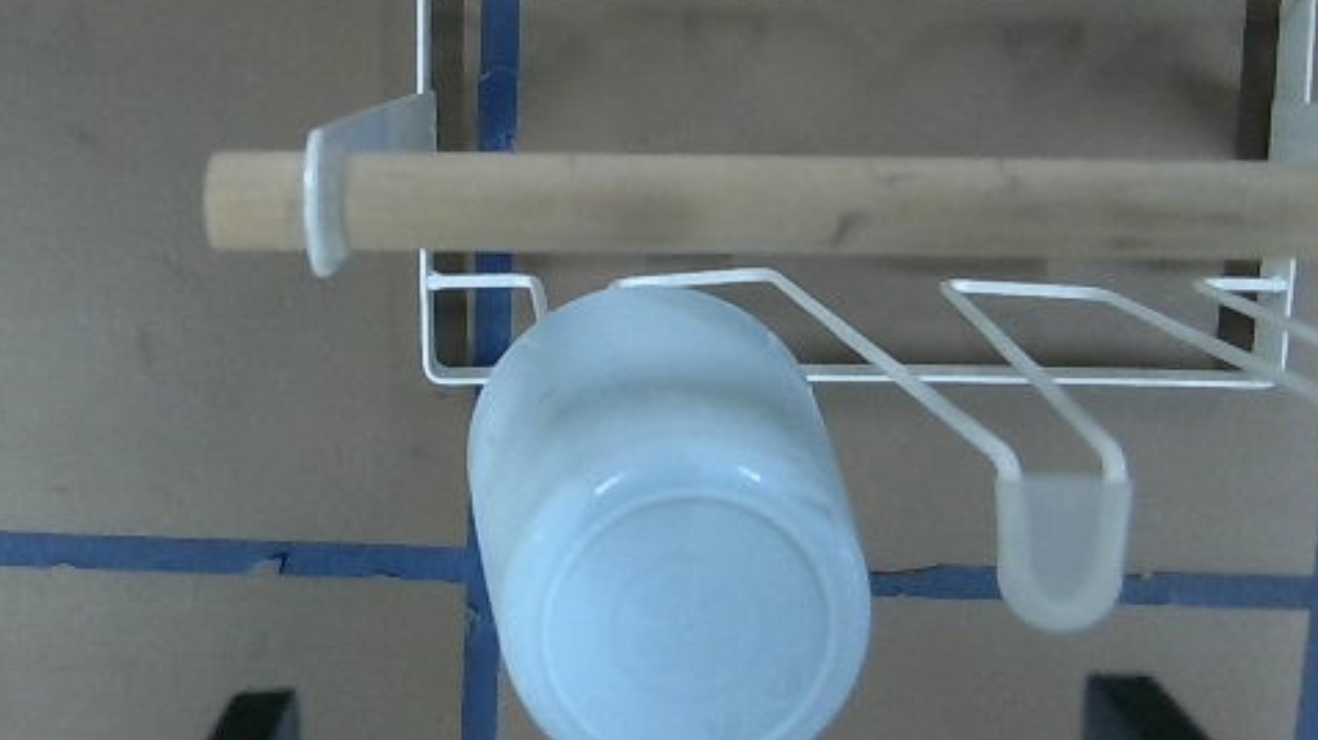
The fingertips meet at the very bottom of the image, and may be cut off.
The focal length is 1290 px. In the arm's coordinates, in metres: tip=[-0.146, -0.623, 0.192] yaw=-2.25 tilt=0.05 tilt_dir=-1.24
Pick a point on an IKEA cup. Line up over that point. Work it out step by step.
IKEA cup: at (664, 597)
Spot straight below the gripper: (663, 621)
Gap right in the image ≈ 0.000 m
Gap up in the image ≈ 0.003 m
Image right, in the arm's axes = (cos(yaw), sin(yaw)) = (cos(-2.25), sin(-2.25)) = (-0.628, -0.778)
Image up, in the arm's axes = (-sin(yaw), cos(yaw)) = (0.778, -0.628)
Move = gap right · image right + gap up · image up = 0.000 · (-0.628, -0.778) + 0.003 · (0.778, -0.628) = (0.002, -0.002) m
New position = tip + move = (-0.146, -0.623) + (0.002, -0.002) = (-0.144, -0.625) m
Length of the move = √(0.002² + (-0.002)²) = 0.003 m
Already lined up (within 0.02 m)? 0.003 < 0.02, so yes
